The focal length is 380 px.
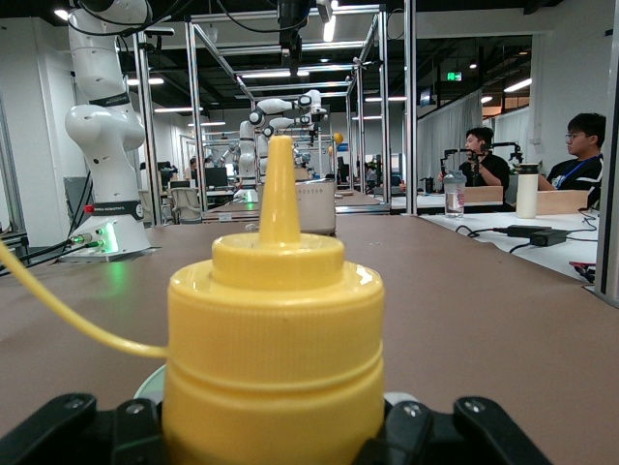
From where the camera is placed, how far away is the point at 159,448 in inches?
3.45

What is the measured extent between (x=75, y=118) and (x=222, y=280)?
1014mm

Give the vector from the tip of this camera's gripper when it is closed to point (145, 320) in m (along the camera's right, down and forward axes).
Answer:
(-0.228, 0.064, 0.371)

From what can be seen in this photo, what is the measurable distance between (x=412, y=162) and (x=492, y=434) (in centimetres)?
168.7

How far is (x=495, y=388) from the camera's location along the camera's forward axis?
33.1 cm

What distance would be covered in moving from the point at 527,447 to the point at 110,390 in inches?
14.66

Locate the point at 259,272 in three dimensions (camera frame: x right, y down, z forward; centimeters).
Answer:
(-1.2, 0.9, 8.4)

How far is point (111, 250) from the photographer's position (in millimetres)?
978

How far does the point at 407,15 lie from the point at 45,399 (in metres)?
1.793

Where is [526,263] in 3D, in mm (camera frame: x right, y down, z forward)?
(440, 61, 761)

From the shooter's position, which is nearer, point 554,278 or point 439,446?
point 439,446

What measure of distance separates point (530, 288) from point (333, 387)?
0.632 m

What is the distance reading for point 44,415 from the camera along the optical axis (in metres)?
0.094

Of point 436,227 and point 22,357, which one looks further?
point 436,227

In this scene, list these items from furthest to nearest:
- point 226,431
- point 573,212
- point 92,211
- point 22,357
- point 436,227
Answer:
point 573,212, point 436,227, point 92,211, point 22,357, point 226,431

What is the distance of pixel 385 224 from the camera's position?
56.24 inches

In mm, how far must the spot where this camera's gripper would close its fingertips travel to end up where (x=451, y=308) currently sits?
425

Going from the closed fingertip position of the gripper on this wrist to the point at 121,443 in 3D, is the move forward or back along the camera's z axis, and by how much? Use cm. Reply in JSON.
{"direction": "back", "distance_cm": 7.2}

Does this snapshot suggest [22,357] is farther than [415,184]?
No

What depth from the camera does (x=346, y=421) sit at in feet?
0.282

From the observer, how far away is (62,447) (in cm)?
9.2

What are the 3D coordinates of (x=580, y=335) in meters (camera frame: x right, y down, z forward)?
(0.310, 0.117, 0.427)

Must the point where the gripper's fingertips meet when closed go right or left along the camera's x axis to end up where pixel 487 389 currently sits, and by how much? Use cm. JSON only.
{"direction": "right", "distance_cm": 16.7}

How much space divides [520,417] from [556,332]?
7.66 inches

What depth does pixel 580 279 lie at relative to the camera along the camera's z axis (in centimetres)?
64.8

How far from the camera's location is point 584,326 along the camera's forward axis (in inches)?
17.71

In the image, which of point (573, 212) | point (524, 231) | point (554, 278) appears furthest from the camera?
point (573, 212)
